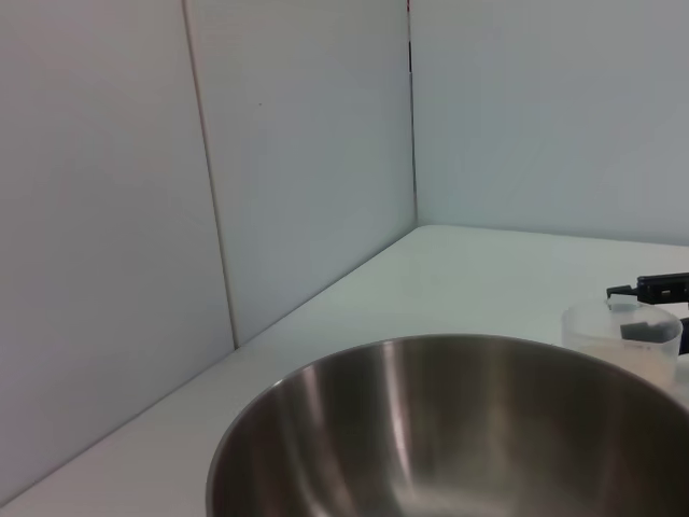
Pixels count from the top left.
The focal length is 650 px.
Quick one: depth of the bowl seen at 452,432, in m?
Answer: 0.398 meters
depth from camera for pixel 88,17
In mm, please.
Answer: 426 millimeters
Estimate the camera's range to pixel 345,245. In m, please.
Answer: 0.745 meters
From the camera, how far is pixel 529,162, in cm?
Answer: 80.3 centimeters
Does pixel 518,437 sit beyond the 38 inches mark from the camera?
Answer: no
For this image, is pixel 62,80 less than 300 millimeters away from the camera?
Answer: no
